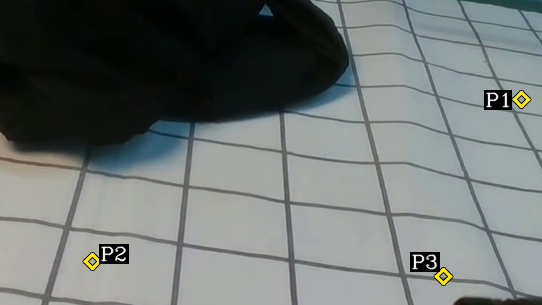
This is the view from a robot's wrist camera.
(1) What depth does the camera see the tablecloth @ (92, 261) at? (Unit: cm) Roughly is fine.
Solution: 32
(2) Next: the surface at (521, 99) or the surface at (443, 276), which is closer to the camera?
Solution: surface at (443, 276)
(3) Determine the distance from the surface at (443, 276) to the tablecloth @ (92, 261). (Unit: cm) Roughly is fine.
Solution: 16
